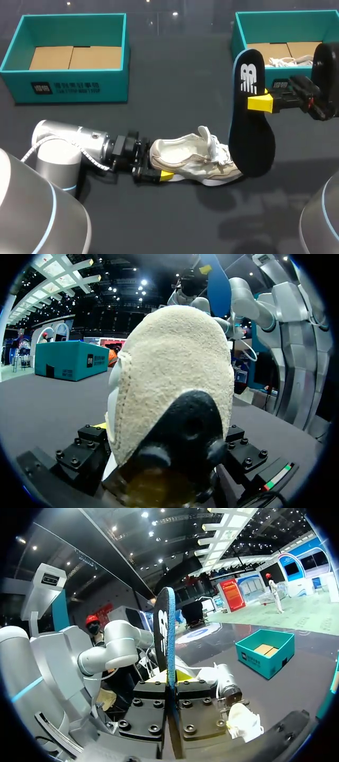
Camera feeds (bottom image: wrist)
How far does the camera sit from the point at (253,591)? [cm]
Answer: 578.0 centimeters
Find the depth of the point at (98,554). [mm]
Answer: 3665 millimeters
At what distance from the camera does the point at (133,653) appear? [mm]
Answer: 416 millimeters
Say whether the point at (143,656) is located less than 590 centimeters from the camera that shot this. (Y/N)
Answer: Y
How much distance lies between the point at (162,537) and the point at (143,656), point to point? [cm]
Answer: 563.7 centimeters
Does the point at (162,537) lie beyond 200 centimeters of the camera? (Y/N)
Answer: Y
